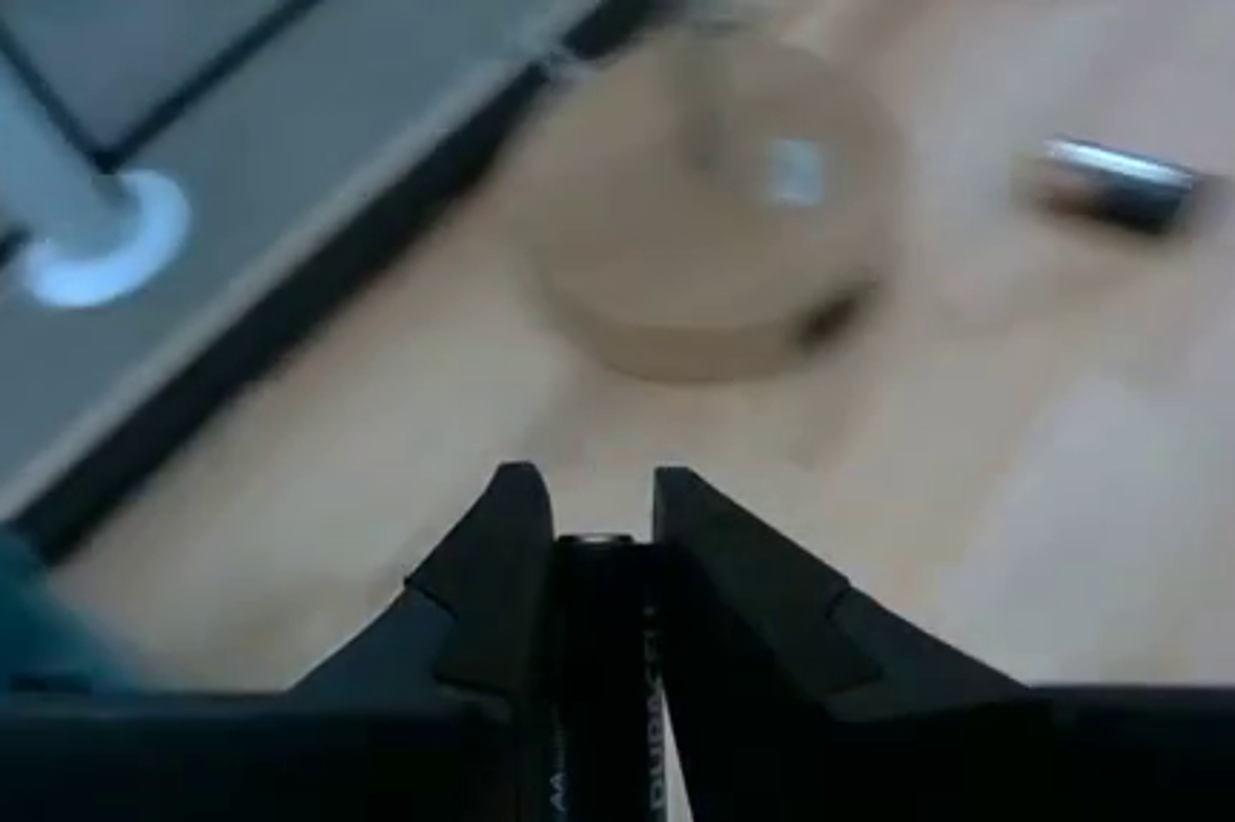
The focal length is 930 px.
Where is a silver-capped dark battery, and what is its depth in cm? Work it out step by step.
Location: (1118, 187)
Endpoints: (1113, 222), (1131, 153)
Apparent span = √((1131 - 1113)² + (222 - 153)²) = 71 px
Actual span ≈ 2.5 cm
Distance = focal length × actual span / apparent span = 930 × 2.5 / 71 = 32.7 cm
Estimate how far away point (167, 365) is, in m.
0.349
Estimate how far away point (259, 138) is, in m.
1.688
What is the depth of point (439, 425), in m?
0.334
